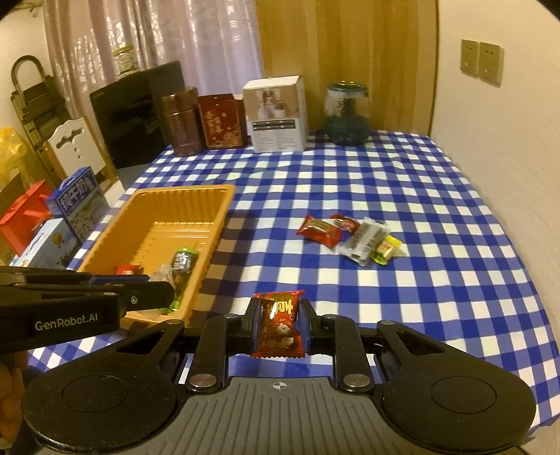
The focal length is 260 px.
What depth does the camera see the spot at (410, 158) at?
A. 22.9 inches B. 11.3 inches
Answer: A.
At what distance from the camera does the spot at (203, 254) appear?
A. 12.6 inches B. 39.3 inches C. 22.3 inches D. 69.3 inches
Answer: A.
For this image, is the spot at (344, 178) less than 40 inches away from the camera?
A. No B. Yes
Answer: B.
